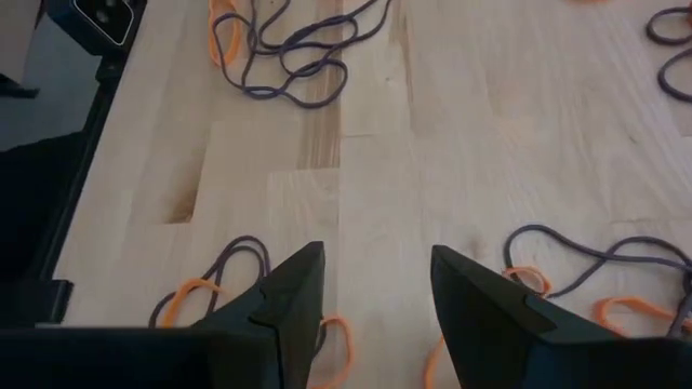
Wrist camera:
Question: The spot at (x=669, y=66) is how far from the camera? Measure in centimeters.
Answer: Somewhere near 20.0 cm.

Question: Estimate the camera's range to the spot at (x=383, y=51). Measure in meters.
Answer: It's 0.243 m away.

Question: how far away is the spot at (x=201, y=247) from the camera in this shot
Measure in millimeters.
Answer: About 207 mm from the camera.

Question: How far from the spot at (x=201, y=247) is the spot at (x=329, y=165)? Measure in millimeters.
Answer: About 90 mm apart.

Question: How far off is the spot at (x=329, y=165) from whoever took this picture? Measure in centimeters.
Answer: Close to 21.4 cm.

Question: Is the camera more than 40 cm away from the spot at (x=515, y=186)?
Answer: No

